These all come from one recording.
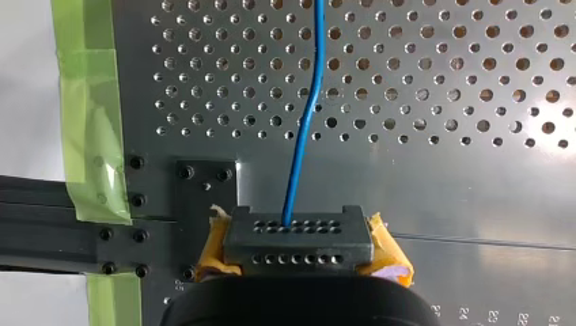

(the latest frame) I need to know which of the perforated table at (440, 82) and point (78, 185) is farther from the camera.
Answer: point (78, 185)
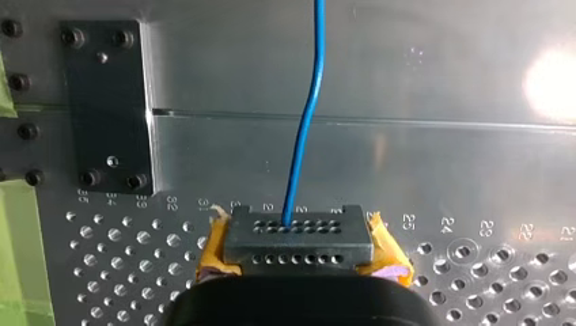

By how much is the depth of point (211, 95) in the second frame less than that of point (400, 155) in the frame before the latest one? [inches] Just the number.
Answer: 2.3
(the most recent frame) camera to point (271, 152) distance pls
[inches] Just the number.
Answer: 9.0
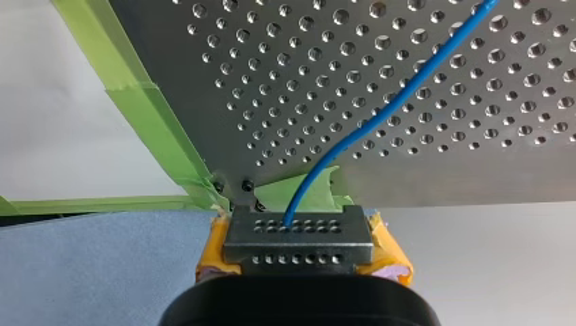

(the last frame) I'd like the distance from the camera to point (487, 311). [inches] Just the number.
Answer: 20.5
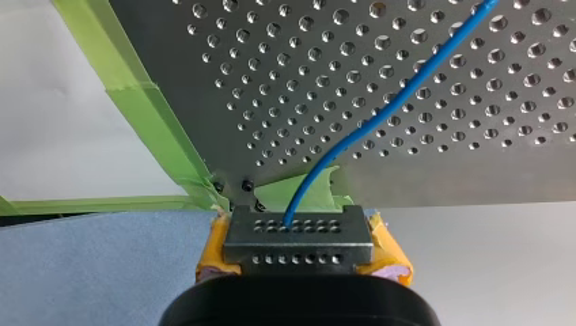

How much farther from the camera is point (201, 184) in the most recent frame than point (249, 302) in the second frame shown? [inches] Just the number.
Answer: 12.1
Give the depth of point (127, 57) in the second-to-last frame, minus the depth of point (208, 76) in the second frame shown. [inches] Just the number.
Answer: 2.2
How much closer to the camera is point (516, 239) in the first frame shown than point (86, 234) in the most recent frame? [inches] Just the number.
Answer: 8.0
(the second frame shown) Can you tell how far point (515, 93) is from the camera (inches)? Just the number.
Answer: 7.9
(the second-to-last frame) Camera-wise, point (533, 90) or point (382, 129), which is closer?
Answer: point (533, 90)
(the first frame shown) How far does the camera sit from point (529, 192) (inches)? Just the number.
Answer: 10.8
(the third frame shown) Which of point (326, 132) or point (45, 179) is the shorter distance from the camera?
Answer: point (326, 132)
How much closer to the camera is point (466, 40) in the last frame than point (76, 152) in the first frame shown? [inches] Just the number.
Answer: 3.7
